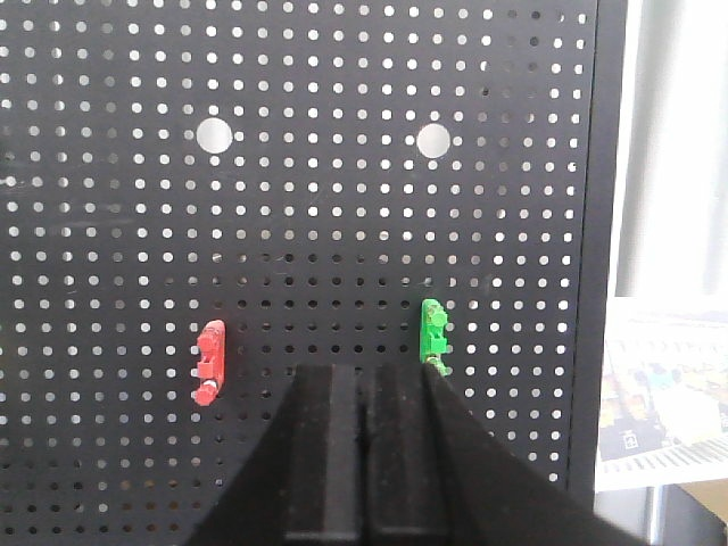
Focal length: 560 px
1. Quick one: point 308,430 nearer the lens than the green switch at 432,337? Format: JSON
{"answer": true}
